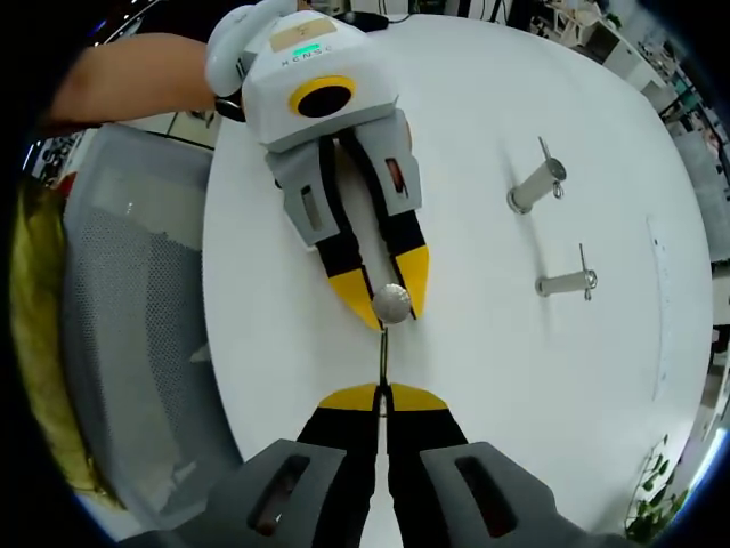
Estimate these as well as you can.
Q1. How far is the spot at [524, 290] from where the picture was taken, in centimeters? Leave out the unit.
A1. 17.7

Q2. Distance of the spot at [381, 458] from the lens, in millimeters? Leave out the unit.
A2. 168

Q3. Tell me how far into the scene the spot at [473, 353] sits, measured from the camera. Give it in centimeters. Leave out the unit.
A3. 17.4

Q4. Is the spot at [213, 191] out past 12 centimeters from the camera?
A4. yes

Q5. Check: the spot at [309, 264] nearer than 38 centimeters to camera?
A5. yes

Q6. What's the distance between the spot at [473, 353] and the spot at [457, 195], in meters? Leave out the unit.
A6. 0.130

